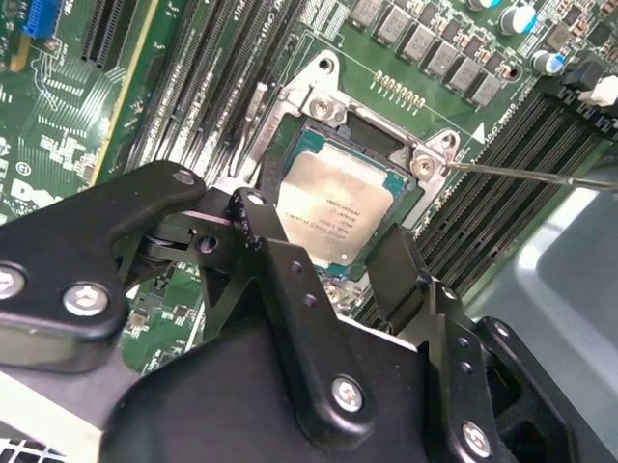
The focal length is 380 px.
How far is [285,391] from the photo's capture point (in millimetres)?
64

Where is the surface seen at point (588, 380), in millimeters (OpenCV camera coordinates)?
(98, 53, 131)

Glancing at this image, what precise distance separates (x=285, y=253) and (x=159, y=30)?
75mm

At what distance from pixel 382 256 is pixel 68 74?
131mm

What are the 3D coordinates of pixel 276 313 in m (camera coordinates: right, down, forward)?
(-0.006, 0.016, 0.074)

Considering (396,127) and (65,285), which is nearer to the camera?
(65,285)

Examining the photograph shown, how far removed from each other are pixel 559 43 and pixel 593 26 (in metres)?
0.014

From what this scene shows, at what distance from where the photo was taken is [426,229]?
16.8 cm

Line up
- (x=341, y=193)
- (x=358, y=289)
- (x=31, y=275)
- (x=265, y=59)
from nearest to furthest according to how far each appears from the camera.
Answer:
(x=31, y=275)
(x=265, y=59)
(x=341, y=193)
(x=358, y=289)

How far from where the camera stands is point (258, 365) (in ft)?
0.217

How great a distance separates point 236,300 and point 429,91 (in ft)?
0.343

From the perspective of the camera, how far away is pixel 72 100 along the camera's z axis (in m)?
0.135

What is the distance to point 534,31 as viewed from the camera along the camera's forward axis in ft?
0.438

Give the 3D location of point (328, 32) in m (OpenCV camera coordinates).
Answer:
(0.007, -0.068, 0.130)

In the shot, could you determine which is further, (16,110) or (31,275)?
(16,110)

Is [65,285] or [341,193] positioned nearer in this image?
[65,285]

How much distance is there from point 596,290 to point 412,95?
101 mm

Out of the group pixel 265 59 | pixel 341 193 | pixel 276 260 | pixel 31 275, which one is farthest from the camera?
pixel 341 193

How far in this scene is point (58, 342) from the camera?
0.055 m

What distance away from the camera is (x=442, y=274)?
180 millimetres

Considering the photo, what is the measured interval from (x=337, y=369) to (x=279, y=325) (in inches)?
0.56

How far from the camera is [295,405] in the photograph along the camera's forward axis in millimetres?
61

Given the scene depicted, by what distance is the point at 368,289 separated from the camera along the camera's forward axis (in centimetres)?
18.2
